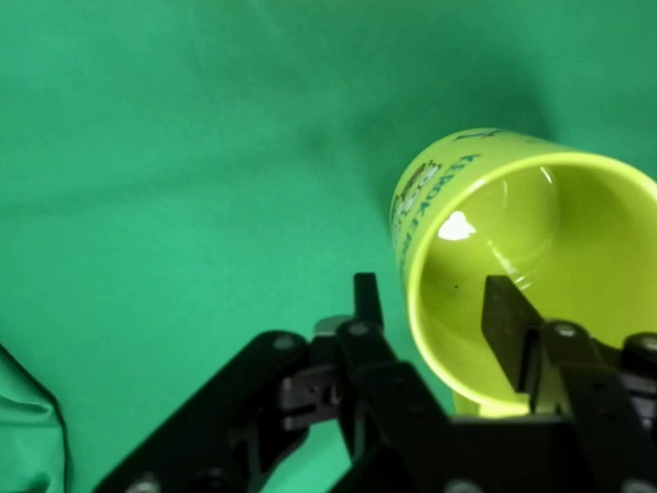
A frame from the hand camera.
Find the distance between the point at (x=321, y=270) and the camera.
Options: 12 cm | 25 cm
25 cm
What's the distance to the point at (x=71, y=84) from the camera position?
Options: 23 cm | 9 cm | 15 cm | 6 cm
23 cm
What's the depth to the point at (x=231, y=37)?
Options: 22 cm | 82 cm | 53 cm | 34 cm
22 cm
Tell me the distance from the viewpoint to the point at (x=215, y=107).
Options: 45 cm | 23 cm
23 cm
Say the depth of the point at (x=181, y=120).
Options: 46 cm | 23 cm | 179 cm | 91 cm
23 cm
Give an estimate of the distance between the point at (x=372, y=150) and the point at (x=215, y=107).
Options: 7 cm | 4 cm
7 cm
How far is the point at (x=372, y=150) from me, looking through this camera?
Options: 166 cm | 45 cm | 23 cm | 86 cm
23 cm
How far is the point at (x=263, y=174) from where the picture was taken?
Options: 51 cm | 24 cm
24 cm
